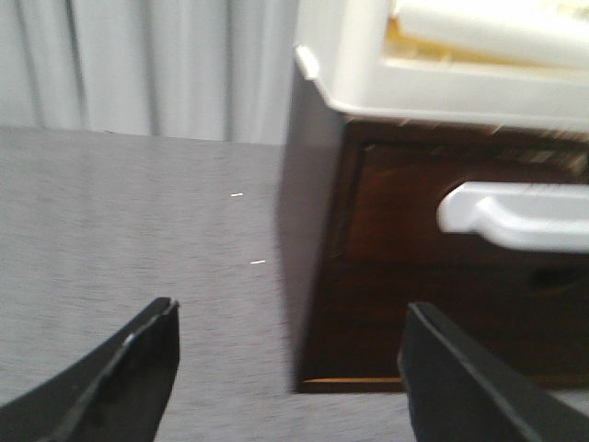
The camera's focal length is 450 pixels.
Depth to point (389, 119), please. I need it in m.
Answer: That's 0.251 meters.
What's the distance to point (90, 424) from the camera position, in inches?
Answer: It's 2.6 inches away.
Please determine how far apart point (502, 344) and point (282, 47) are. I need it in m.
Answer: They're about 0.517 meters apart.
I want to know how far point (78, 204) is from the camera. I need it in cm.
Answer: 54.1 centimeters.
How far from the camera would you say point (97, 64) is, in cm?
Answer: Depth: 68.1 centimeters.
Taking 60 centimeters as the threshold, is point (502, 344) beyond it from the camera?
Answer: Nope
